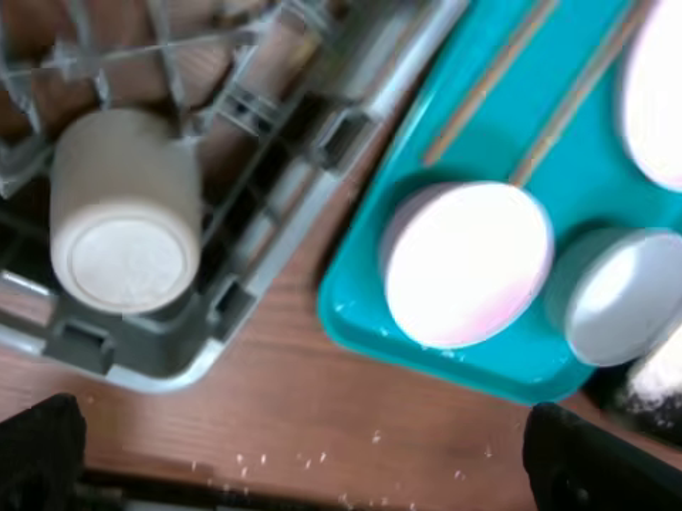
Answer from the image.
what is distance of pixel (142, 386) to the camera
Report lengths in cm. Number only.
20.9
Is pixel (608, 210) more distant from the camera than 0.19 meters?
Yes
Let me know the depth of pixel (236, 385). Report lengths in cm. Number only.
35.3
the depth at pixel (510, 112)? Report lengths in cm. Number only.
32.9
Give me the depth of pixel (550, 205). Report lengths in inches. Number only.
14.8
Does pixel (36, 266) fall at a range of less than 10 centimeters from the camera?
No
